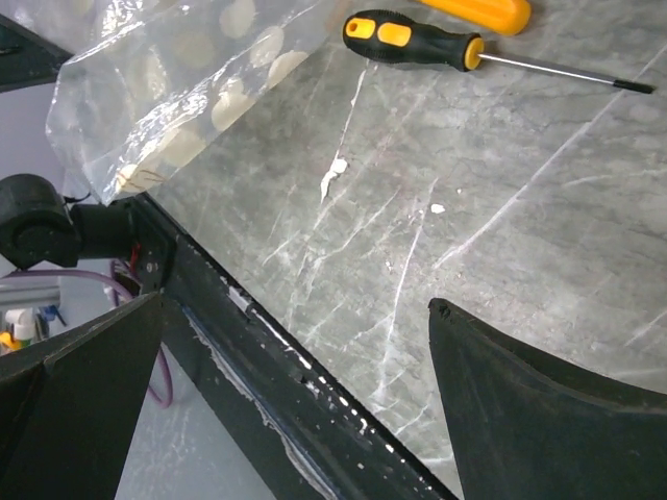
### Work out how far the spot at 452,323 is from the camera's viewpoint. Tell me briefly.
Relative to the camera, the spot at 452,323 sits at a depth of 5 inches.

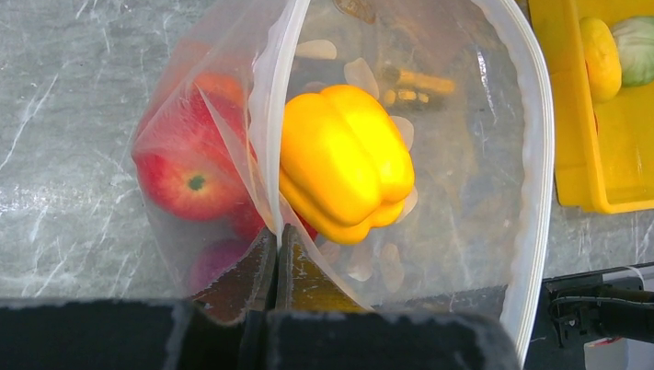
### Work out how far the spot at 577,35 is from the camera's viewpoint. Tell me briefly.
Relative to the camera, the spot at 577,35 sits at a depth of 20 inches.

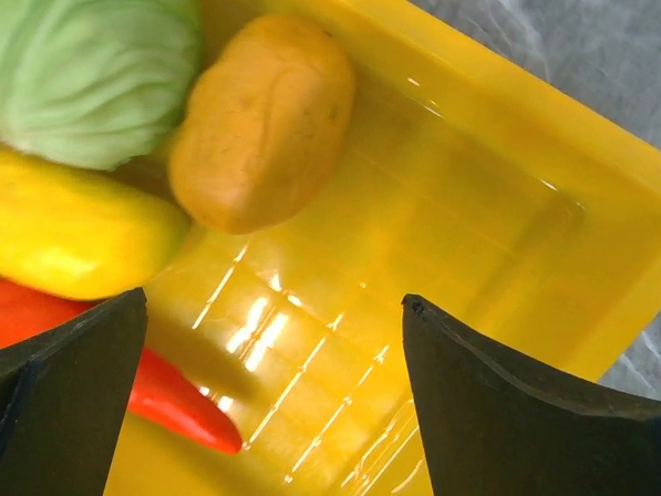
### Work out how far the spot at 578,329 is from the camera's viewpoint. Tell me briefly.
Relative to the camera, the spot at 578,329 sits at a depth of 7 inches.

